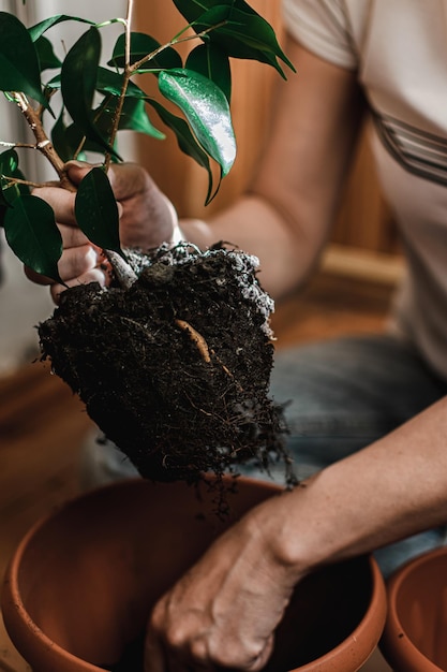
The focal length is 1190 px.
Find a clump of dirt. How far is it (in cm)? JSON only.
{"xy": [174, 362], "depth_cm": 70.1}
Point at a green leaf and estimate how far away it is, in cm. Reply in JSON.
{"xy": [83, 84], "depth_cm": 63.0}
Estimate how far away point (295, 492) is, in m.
0.809
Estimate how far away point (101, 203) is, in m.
0.678
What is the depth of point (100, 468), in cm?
103.3
